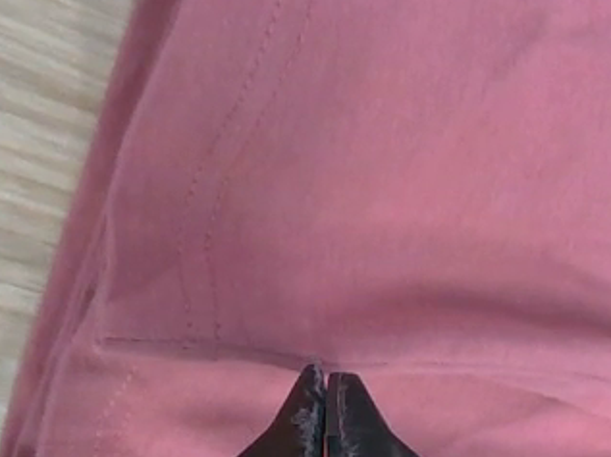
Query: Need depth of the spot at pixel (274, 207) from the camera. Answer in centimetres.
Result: Maybe 17.5 centimetres.
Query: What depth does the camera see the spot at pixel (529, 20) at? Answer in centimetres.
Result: It's roughly 17.9 centimetres from the lens.
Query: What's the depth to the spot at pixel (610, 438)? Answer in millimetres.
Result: About 223 millimetres.
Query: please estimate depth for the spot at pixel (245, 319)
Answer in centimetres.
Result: The depth is 17.9 centimetres.
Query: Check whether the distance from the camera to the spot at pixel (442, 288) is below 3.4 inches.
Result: No
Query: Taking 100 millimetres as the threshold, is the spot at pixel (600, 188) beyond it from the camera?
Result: Yes
